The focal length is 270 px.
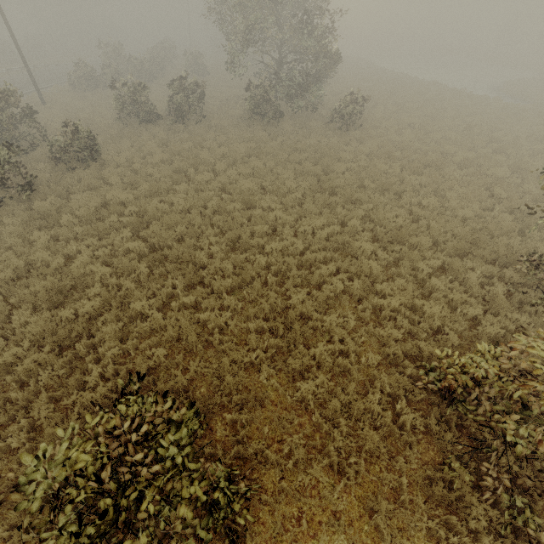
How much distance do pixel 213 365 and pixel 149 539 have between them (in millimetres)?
3355

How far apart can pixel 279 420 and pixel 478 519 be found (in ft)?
11.8

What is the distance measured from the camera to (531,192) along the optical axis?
12289 millimetres

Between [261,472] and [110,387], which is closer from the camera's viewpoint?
[261,472]

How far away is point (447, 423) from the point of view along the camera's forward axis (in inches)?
216

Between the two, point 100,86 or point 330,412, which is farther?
point 100,86

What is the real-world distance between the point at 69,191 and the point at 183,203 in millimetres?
6064

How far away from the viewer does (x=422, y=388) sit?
239 inches

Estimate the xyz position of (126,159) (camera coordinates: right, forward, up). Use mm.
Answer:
(-8248, 15391, 6373)

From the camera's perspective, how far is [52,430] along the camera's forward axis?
192 inches

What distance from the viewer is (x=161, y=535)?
303 cm

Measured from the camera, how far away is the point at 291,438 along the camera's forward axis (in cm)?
496

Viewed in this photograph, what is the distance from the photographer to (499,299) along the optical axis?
24.0ft

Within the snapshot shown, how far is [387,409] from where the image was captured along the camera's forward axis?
5789 mm

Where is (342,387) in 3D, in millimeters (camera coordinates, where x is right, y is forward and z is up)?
(1546, 5926, -2509)

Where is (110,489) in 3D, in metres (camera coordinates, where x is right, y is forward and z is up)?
(-1.97, 3.31, -2.64)

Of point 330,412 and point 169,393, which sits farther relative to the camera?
point 169,393

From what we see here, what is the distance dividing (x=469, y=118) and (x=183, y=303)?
24787 mm

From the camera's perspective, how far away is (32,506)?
255 cm

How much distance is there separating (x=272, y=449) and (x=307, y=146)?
15.2m

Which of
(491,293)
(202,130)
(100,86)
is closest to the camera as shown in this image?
(491,293)

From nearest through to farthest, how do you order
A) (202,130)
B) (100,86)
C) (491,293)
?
(491,293) → (202,130) → (100,86)

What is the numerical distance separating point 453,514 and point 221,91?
32202mm
